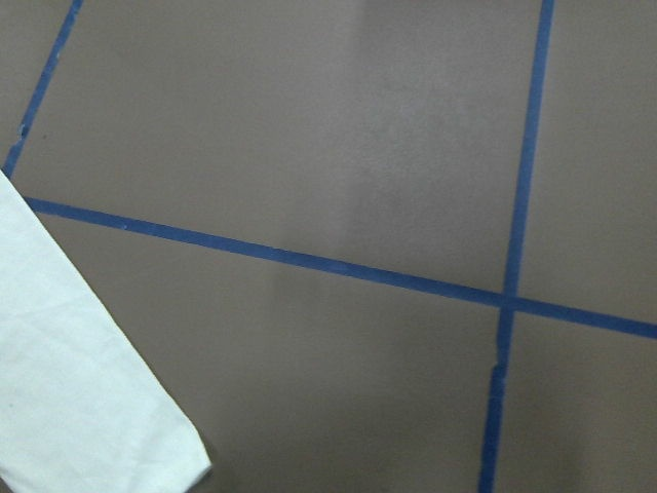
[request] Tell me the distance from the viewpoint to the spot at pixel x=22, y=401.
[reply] 33.9 cm.
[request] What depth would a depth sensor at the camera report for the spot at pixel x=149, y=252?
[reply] 36.0 cm.
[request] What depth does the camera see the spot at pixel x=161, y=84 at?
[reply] 39.4 cm.
